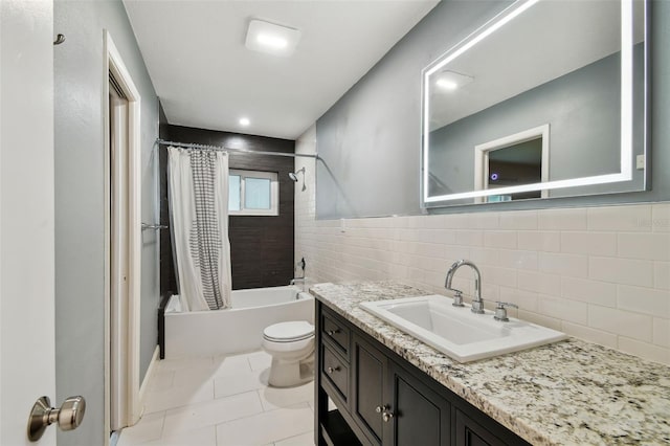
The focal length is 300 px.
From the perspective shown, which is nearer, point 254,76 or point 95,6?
point 95,6

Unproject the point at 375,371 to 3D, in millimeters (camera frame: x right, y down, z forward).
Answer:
(152, 557, 1135)

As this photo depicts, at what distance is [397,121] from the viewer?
209 cm

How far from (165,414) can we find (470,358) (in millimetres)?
2070

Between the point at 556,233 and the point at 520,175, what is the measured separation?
29 cm

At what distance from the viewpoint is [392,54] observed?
2.14 m

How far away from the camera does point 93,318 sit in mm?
1215

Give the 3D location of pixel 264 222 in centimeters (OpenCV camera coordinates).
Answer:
(-101, -1, 429)

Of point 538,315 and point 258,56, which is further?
point 258,56

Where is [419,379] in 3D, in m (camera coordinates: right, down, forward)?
(0.25, 0.47, 0.90)

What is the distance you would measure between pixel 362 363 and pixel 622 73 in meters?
1.33

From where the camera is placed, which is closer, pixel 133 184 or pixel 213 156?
pixel 133 184

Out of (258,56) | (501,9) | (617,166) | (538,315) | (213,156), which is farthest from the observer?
(213,156)

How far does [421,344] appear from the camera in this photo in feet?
3.09

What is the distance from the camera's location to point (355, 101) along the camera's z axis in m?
2.67

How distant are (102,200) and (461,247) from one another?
167 centimetres

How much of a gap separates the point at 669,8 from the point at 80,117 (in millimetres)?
1916

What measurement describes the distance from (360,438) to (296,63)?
241 centimetres

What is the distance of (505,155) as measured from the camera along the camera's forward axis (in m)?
1.33

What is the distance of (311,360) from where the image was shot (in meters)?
2.68

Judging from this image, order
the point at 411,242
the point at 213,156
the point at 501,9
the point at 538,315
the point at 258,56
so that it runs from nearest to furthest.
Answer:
1. the point at 538,315
2. the point at 501,9
3. the point at 411,242
4. the point at 258,56
5. the point at 213,156

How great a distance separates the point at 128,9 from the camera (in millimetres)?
1755

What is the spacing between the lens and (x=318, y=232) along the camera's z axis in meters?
3.45
